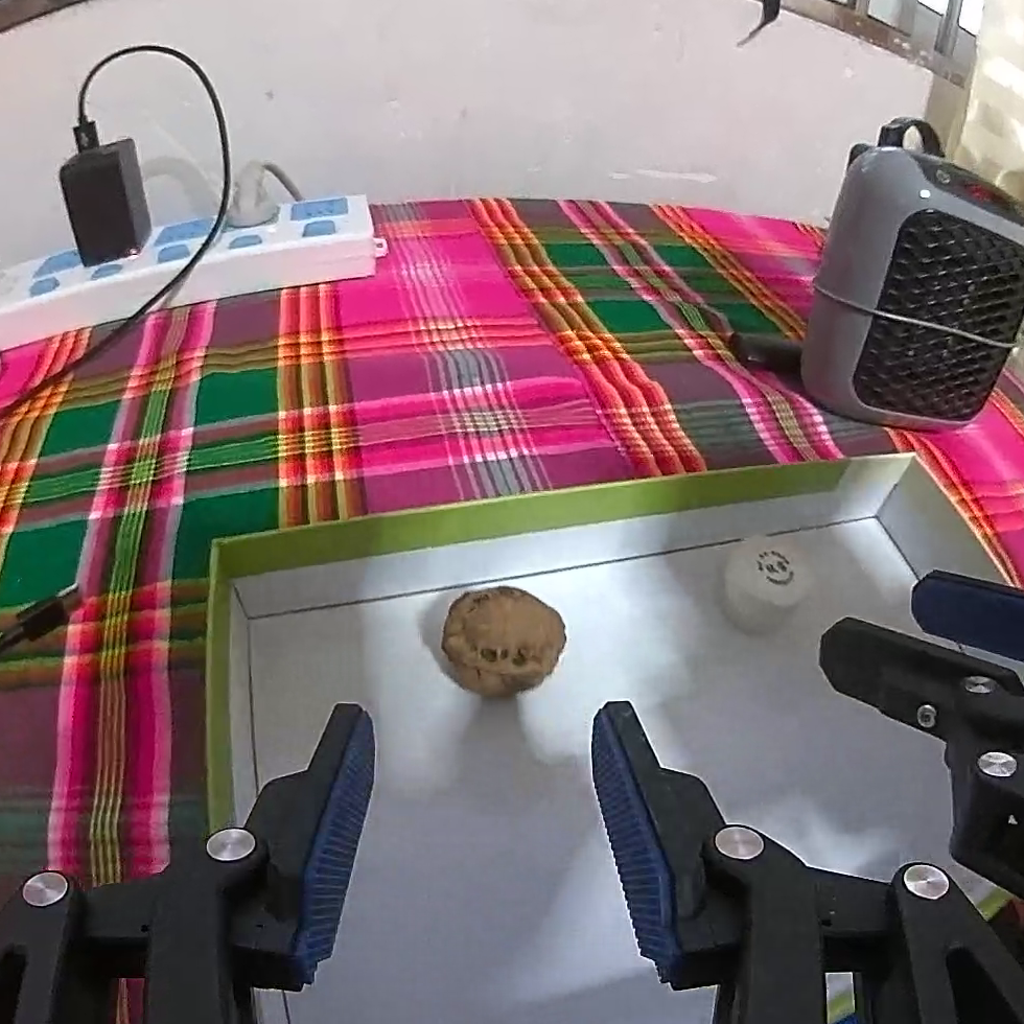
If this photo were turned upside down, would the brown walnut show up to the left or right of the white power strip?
left
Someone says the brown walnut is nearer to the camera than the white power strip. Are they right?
yes
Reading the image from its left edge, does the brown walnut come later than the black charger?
yes
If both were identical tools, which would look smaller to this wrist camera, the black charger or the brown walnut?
the black charger
